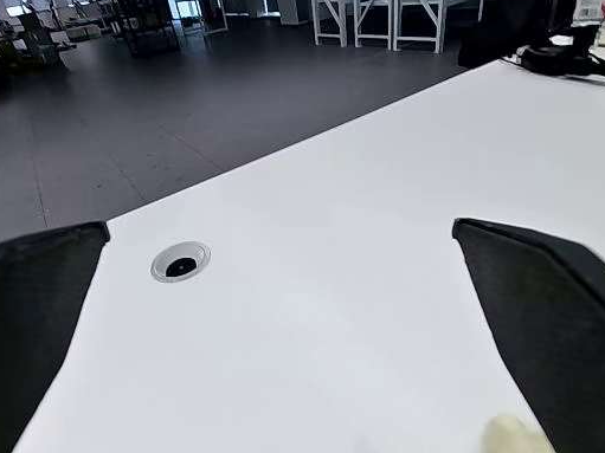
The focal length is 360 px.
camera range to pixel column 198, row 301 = 356 mm
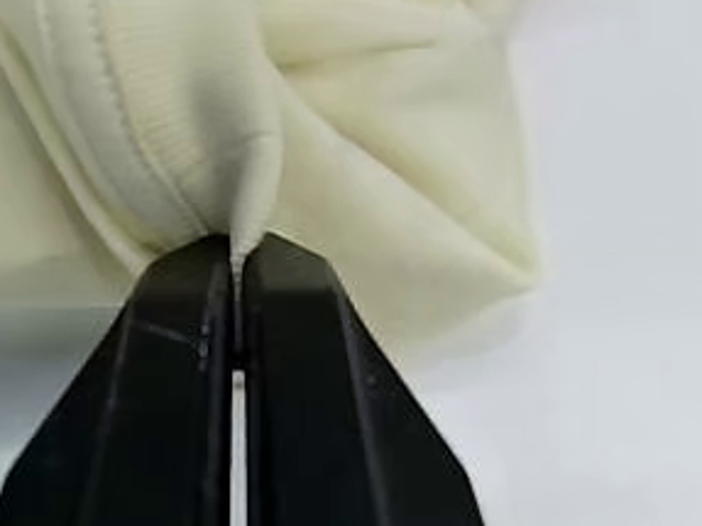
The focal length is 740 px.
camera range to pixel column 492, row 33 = 134 mm
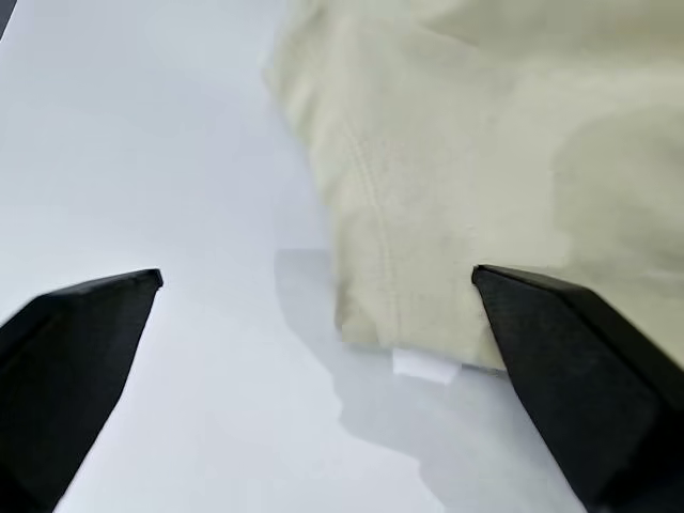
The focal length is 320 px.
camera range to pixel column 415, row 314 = 101 mm
